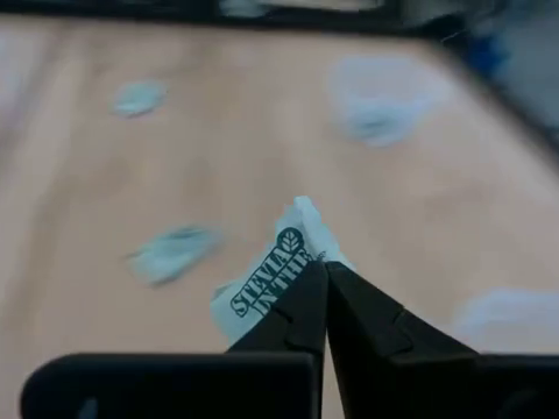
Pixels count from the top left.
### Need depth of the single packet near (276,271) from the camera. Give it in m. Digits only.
0.12

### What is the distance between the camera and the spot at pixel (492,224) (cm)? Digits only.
32

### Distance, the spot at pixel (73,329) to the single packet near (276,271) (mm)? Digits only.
154

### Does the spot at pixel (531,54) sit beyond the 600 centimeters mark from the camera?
nope

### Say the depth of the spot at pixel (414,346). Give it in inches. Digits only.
2

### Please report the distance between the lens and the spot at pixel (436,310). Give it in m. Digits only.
0.25

